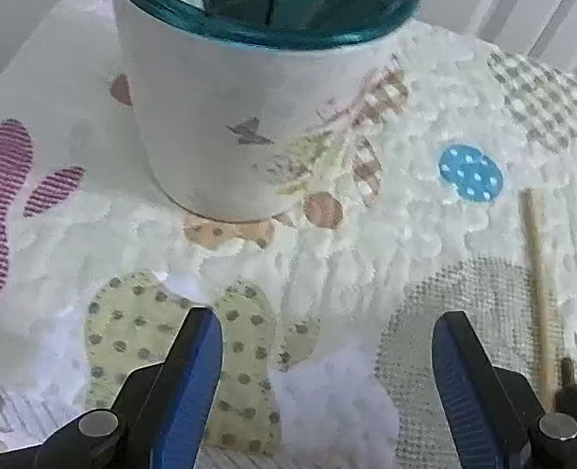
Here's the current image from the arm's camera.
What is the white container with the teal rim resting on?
It is resting on a pale quilted cloth with a printed pattern.
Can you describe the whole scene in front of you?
A white container with a teal rim stands on a pale quilted cloth printed with patterned shapes and dots in green, grey, brown, pink and blue. A thin, light wood-coloured stick lies to the right. Two dark gripper fingers reach in from the bottom of the view.
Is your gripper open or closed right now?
It is open.
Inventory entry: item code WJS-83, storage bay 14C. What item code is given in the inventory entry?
The item code is WJS-83.
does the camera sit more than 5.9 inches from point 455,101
Yep
